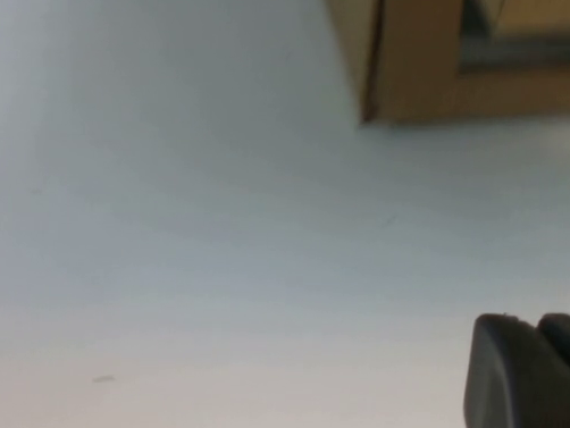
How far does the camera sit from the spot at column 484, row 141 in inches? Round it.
18

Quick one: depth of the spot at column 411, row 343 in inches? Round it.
12

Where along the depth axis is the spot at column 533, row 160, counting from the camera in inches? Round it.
17

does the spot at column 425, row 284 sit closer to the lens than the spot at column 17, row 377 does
nope

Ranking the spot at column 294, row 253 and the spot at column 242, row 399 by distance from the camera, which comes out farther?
spot at column 294, row 253

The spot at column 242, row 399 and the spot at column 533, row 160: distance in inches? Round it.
10

